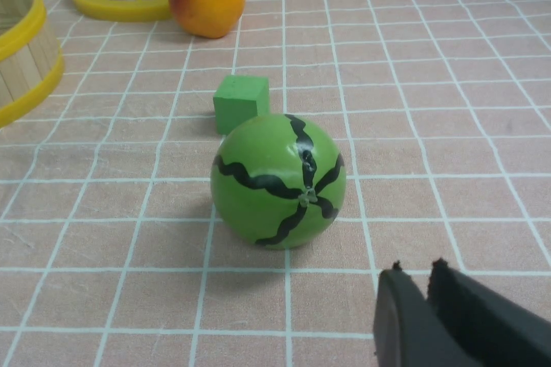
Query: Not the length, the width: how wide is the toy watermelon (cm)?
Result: 7.1 centimeters
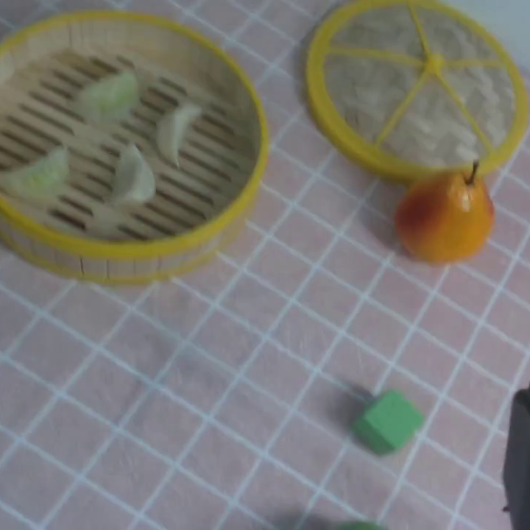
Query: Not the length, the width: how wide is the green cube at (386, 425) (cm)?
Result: 4.6 centimeters
